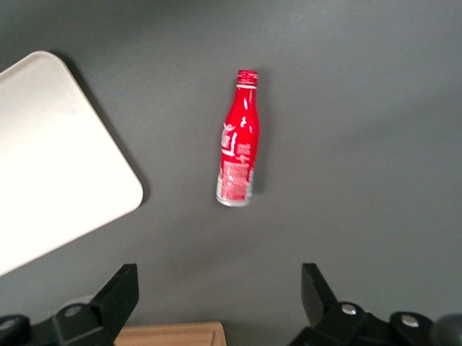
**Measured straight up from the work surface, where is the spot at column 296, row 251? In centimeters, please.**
0.0 cm

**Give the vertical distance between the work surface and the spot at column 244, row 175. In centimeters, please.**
4.6 cm

